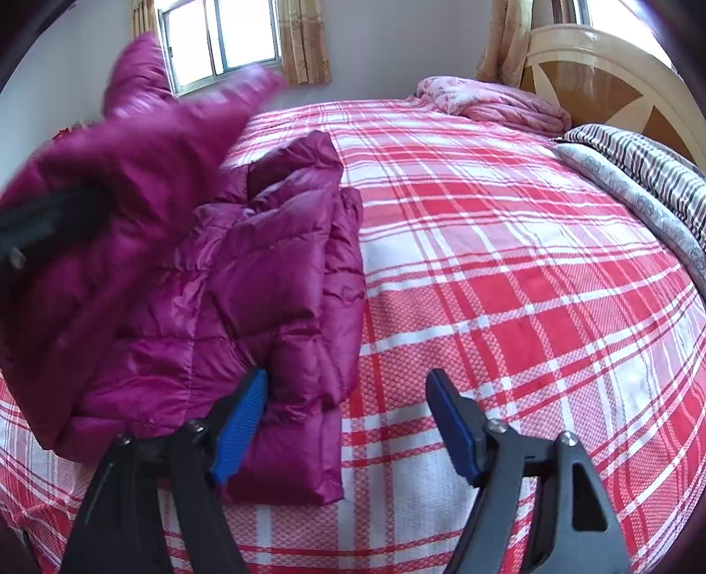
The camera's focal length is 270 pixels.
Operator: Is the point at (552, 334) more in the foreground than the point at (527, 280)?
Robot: yep
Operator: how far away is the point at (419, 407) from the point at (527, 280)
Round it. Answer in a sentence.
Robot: The real-world distance between the point at (527, 280) and the point at (419, 407) is approximately 0.13 m.
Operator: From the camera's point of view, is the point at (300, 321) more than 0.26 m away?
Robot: nope
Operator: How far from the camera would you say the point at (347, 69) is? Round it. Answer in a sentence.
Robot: From the viewpoint of this photo, the point at (347, 69) is 1.46 m away.
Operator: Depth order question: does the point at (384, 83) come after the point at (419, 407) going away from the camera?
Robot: yep
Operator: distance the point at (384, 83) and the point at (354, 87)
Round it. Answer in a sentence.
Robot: The segment joining the point at (384, 83) and the point at (354, 87) has a length of 0.24 m.
